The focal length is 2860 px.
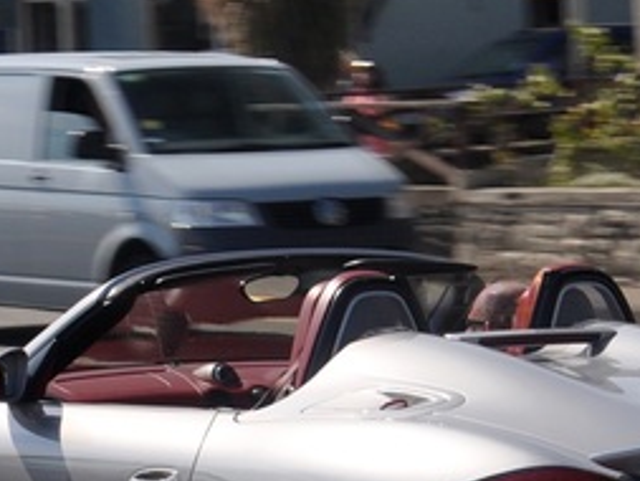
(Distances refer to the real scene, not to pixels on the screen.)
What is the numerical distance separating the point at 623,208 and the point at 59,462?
50.3 ft

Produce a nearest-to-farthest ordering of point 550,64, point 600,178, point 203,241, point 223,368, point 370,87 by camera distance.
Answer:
point 223,368 → point 203,241 → point 600,178 → point 370,87 → point 550,64

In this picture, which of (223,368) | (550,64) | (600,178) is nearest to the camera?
(223,368)

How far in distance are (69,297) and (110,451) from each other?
11.9 m

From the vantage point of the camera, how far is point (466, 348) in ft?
21.2

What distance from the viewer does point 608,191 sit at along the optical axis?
2210cm

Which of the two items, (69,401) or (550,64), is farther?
(550,64)

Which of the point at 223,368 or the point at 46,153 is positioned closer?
the point at 223,368

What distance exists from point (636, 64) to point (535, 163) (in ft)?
4.22

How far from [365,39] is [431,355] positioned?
31.9m

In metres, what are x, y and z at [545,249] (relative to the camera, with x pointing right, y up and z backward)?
(1.77, -0.07, -22.48)

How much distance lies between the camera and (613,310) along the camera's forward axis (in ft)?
23.7

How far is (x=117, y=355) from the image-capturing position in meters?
7.83

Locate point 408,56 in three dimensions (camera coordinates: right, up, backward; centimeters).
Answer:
(121, 251, -3924)

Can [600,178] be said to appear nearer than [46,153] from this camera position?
No

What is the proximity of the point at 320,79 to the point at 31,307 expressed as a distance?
37.6 feet

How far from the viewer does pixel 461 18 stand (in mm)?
39875

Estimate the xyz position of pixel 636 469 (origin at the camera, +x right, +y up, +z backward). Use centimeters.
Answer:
(65, -47, -587)

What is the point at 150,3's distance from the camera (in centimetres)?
3517

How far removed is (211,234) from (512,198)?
5571 millimetres

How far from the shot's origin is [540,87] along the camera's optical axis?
24.8 meters

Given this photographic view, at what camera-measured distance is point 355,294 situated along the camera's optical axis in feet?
22.4

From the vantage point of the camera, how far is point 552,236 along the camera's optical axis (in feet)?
73.7
